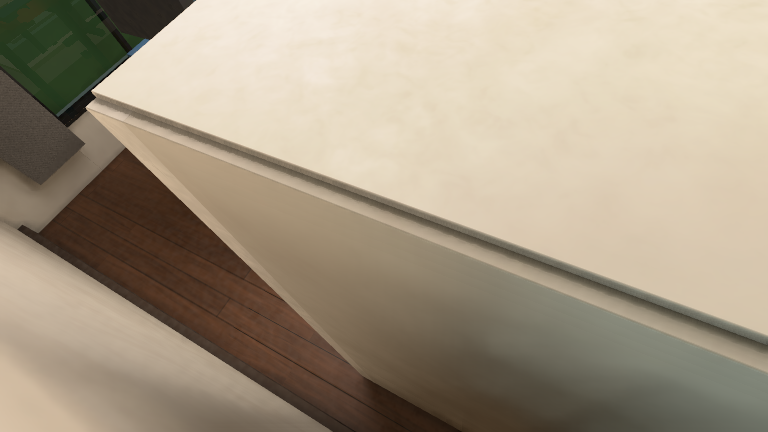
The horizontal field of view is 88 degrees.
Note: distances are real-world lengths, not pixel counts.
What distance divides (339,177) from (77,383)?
1.424 feet

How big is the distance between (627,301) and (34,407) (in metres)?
0.520

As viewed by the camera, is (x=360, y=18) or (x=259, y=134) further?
(x=360, y=18)

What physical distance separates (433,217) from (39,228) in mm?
3644

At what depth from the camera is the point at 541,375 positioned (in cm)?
50.6

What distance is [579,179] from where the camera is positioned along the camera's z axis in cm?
34.4

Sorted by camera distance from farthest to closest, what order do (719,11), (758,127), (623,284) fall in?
(719,11)
(758,127)
(623,284)

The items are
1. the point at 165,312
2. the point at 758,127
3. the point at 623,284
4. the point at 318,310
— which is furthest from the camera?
the point at 165,312

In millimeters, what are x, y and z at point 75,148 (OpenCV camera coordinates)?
(-2209, -483, 2878)

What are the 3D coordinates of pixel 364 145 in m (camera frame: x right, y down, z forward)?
(-0.019, -0.070, 0.401)

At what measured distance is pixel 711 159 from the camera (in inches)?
13.17

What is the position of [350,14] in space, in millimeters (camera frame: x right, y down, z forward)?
(-44, -264, 526)

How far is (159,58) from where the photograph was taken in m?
0.539

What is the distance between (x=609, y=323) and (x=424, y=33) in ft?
1.210

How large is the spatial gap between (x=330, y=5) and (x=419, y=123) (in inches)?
10.24

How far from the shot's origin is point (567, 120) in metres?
0.379

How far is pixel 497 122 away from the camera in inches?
15.39

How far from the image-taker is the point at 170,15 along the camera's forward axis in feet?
5.694

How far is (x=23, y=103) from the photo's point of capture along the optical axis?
2.529 m

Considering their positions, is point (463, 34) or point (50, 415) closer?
point (50, 415)

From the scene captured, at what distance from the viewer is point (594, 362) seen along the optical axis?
385 mm

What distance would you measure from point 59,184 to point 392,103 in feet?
11.438

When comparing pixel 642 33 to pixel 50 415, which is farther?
pixel 642 33
